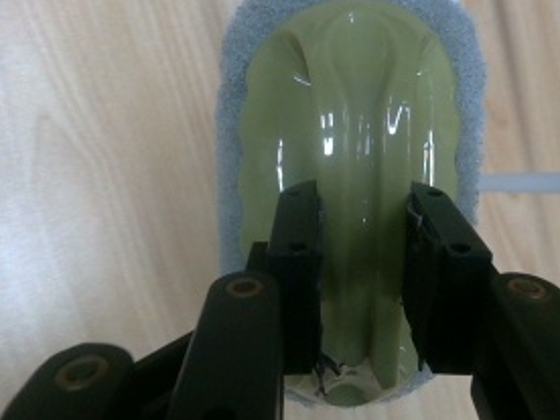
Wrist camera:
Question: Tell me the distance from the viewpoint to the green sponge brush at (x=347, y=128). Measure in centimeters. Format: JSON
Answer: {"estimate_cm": 9.3}

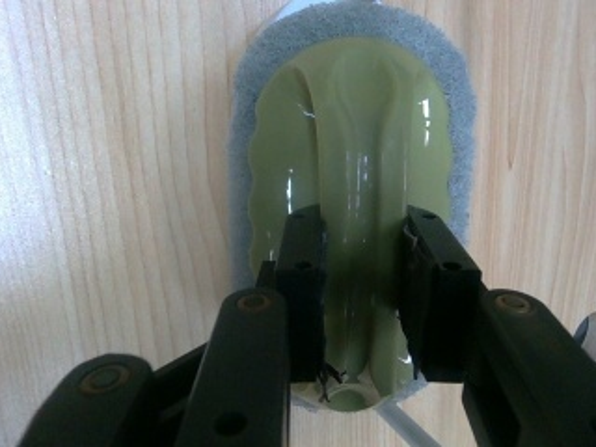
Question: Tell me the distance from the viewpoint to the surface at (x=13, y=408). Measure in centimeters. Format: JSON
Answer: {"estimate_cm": 15.8}

